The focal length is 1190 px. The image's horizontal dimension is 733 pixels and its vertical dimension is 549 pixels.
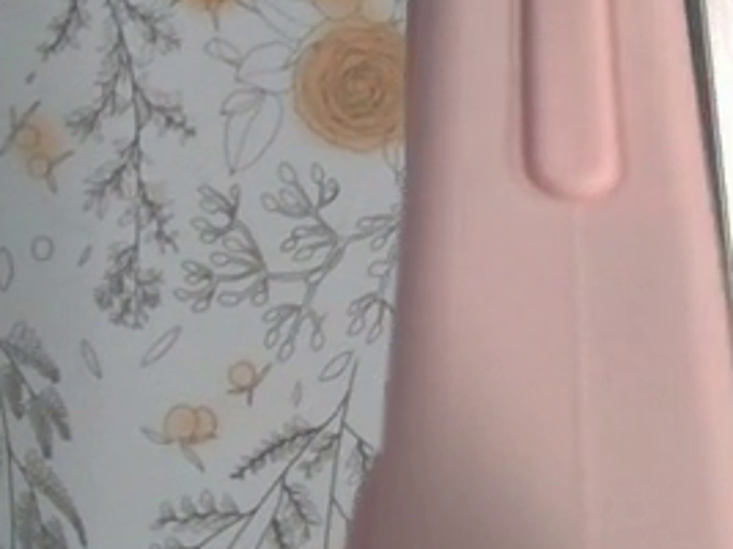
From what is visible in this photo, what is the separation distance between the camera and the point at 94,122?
341mm

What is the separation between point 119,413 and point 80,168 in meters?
0.068

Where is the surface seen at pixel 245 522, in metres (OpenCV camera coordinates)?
(-0.031, 0.066, 0.330)

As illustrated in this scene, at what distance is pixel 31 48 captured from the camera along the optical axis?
0.342 metres

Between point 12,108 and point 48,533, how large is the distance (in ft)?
0.379

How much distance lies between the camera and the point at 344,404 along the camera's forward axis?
1.098 feet

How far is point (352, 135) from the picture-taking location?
0.344 metres

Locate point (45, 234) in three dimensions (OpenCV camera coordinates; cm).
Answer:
(-8.6, -1.1, 33.6)

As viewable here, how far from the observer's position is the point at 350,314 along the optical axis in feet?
1.108

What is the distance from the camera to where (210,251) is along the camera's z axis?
33.8 centimetres

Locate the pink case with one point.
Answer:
[564,267]

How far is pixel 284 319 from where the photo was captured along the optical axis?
33.7 centimetres

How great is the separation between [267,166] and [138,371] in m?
0.066

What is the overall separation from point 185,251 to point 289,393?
4.9cm

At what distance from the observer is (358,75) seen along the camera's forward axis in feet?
1.135
